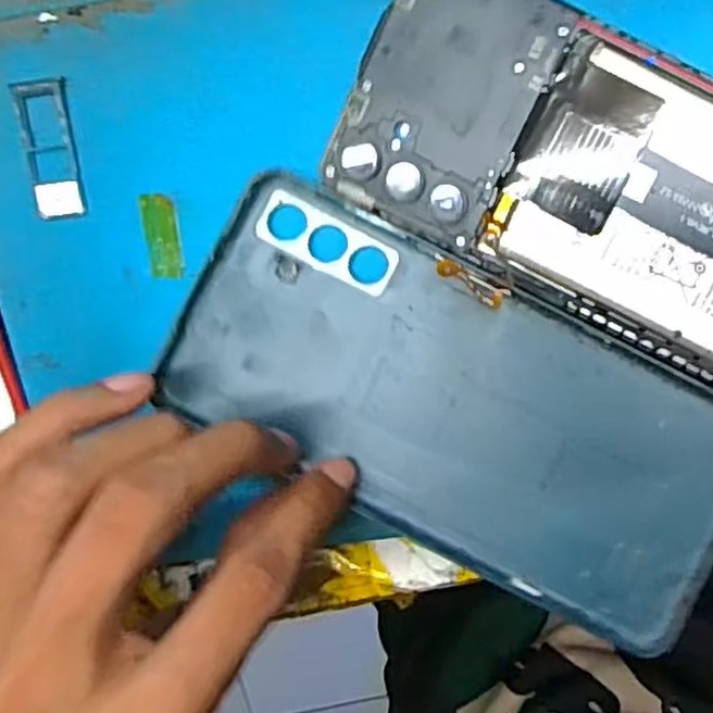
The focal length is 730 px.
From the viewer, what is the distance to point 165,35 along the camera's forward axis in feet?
0.728

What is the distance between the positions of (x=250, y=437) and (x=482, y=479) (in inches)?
2.60

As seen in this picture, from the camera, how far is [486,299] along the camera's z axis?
204mm

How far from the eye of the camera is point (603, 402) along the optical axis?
0.658 feet

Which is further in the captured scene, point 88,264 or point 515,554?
point 88,264

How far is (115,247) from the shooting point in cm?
23.7

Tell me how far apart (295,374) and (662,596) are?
122mm

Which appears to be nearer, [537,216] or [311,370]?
[537,216]

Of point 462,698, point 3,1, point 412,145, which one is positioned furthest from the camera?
point 462,698

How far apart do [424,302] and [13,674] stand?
0.123 meters

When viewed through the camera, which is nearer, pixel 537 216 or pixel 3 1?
pixel 537 216

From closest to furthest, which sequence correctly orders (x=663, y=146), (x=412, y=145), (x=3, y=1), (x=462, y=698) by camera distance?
(x=663, y=146), (x=412, y=145), (x=3, y=1), (x=462, y=698)

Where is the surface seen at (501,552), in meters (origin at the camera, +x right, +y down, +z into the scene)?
(0.042, 0.055, 0.205)

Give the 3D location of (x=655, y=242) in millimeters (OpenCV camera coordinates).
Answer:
(80, -31, 184)

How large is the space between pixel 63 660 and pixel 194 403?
78 millimetres

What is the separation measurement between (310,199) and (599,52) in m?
0.089

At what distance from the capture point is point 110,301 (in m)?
0.240

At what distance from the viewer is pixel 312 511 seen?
0.193 m

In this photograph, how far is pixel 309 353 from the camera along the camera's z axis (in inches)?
8.56

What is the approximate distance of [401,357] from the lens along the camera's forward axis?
0.211 m

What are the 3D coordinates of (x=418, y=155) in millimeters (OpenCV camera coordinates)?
(18, -55, 199)

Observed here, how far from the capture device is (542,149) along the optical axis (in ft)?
0.618

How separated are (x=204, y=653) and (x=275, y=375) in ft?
0.257
